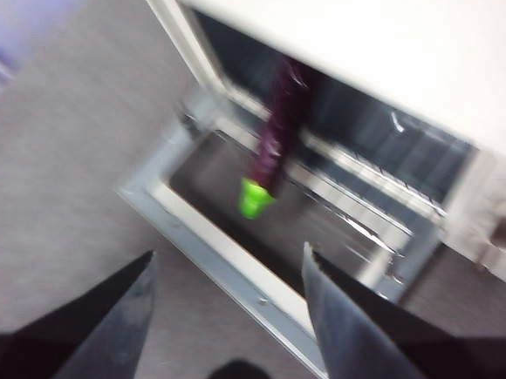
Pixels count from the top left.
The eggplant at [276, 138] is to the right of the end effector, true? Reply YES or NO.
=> YES
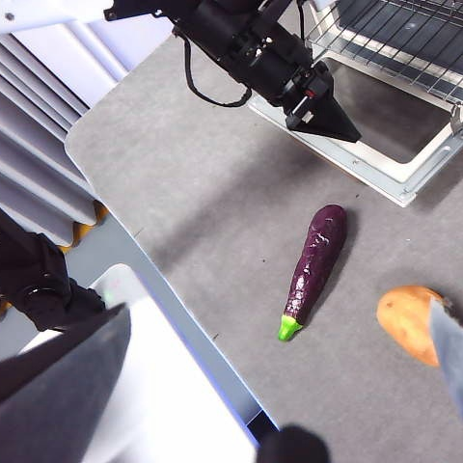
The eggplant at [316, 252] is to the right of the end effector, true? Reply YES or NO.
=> YES
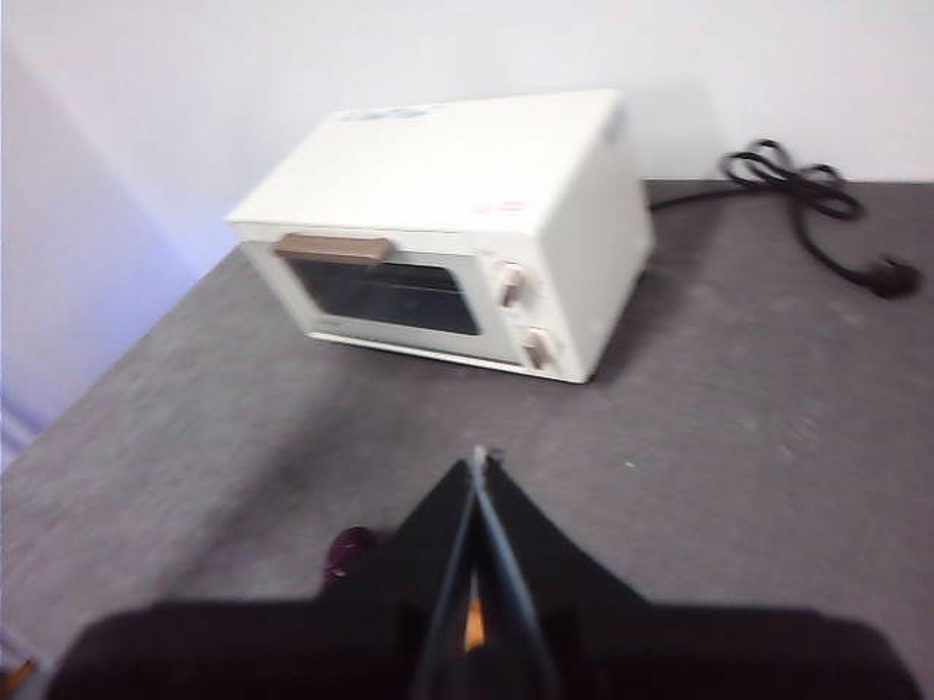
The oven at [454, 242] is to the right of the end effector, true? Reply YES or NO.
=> NO
